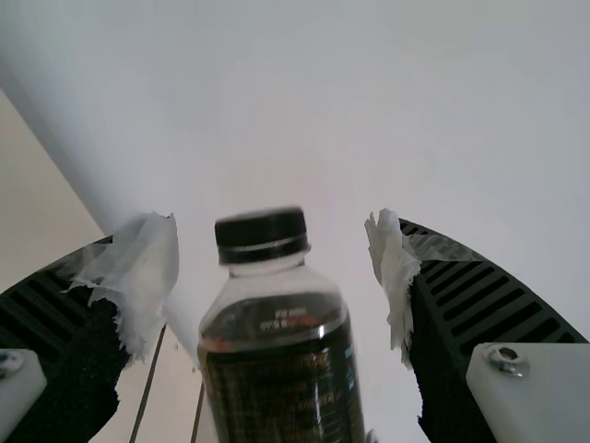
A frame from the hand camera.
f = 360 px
[request] Which sits closer to the camera, pixel x=74, y=240 or pixel x=3, y=117, in this frame? Answer in JSON.
[reply] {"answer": "pixel x=3, y=117"}
[request] For pixel x=44, y=213 and pixel x=564, y=385, whose distance to the camera is larger? Answer in JSON.
[reply] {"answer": "pixel x=44, y=213"}
[request] How far does the camera sit from pixel x=52, y=258? Give it in mm. Answer in JSON.
[reply] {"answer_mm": 471}
[request] Measure the straight-line distance from pixel x=3, y=117 to pixel x=74, y=240. Give it in mm. Answer in JSON.
[reply] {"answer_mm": 182}
[request] How far back from the lens is pixel x=71, y=315? Give it in mm. Answer in JSON.
[reply] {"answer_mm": 81}
[request] Could you estimate how far pixel x=58, y=209 is from the camera? Give it in mm. Answer in JSON.
[reply] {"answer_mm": 484}
[request] How far apart are pixel x=71, y=315 and pixel x=58, y=209 in real space, point to point? Give it in mm. Answer in JSON.
[reply] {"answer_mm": 487}
